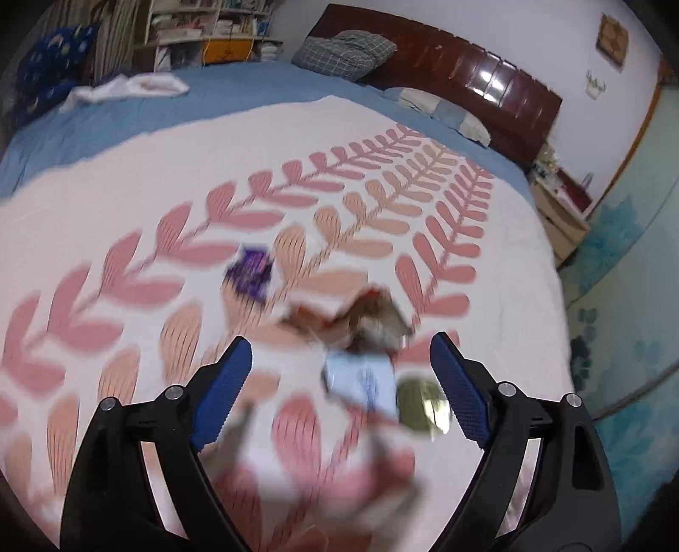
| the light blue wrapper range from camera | 19.1 cm |
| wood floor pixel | Wood floor not found |
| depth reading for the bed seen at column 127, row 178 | 27.2 cm |
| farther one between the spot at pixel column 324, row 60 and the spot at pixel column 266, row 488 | The spot at pixel column 324, row 60 |
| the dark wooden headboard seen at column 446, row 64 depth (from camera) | 116.0 cm |
